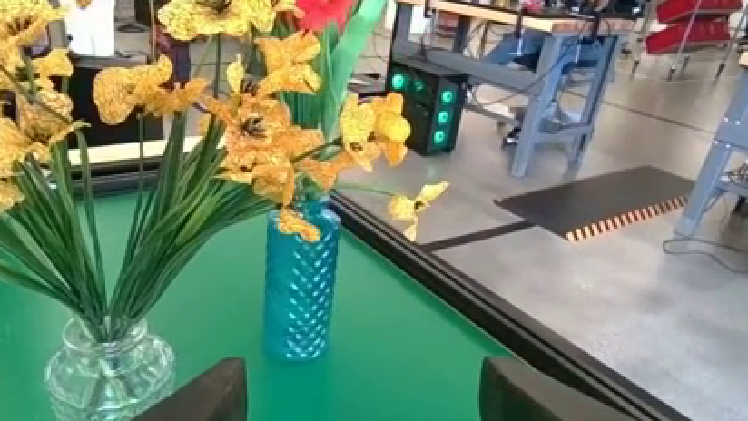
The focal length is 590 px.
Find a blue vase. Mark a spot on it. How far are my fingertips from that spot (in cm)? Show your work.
Where the fingertips would meet: at (362, 384), depth ≈ 10.9 cm
Blue vase: at (300, 287), depth ≈ 44.8 cm
Ahead = object depth - fingertip depth = 44.8 - 10.9 = 33.9 cm
Right of the fingertips ≈ -1.4 cm
Down from the fingertips ≈ -1.6 cm
Straight-line distance = √(ahead² + right² + down²) = √(33.9² + (-1.4)² + (-1.6)²) = 34.0 cm
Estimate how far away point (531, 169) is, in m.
3.693
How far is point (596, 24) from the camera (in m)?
3.368
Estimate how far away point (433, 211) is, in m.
3.040
